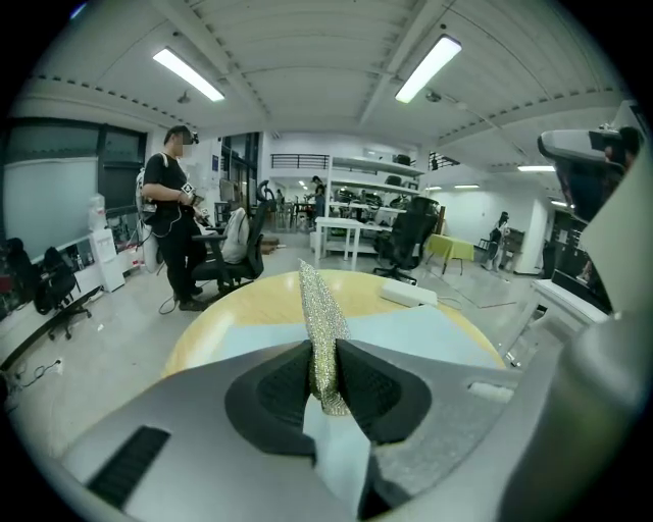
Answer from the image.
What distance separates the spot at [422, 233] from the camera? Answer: approx. 1.73 m
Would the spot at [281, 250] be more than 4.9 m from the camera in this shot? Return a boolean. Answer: false
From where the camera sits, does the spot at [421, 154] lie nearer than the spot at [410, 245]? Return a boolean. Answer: false
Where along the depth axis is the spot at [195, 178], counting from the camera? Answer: approx. 2.87 m
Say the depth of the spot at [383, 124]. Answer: approx. 2.73 m
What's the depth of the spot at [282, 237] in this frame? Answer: approx. 3.82 m
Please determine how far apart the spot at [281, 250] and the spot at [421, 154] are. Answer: approx. 4.17 m
